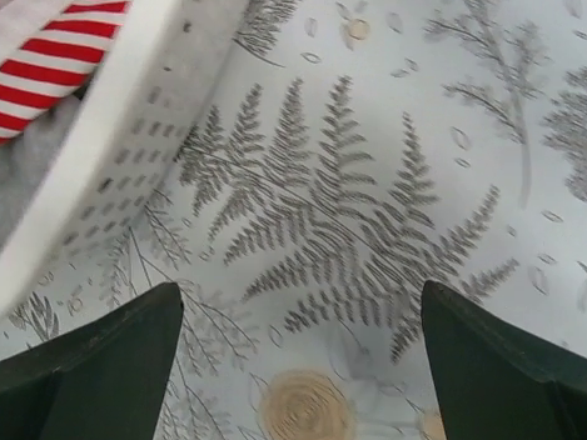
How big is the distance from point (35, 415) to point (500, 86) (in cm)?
17.5

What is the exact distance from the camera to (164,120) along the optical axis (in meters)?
0.176

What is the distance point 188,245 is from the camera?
21.8 cm

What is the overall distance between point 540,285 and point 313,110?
10.9cm

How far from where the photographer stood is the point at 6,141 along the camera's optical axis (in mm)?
172

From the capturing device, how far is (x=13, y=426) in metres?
0.066

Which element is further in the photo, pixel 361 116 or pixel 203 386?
pixel 203 386

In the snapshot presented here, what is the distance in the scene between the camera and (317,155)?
0.657 feet

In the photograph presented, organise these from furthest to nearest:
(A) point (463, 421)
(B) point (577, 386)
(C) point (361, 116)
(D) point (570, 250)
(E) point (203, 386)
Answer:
(E) point (203, 386)
(C) point (361, 116)
(D) point (570, 250)
(A) point (463, 421)
(B) point (577, 386)

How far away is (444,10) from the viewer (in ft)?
0.605

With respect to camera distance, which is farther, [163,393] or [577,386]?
[163,393]

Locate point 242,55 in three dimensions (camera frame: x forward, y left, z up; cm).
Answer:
(20.9, 2.2, 6.9)

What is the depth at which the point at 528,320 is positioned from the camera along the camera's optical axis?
0.584ft

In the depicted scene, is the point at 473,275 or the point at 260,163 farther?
the point at 260,163

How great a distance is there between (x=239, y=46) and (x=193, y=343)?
13.0 cm

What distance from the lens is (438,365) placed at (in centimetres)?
13.2

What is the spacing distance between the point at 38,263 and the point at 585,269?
178 mm

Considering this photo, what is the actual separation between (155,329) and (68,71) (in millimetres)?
95

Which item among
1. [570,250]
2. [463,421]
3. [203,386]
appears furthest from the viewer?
[203,386]

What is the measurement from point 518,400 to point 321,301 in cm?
12.3

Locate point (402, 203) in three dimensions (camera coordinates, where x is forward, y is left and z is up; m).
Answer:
(0.191, -0.042, 0.007)

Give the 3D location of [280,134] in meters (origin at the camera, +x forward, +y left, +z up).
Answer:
(0.204, 0.005, 0.035)

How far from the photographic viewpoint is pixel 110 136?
0.414 feet
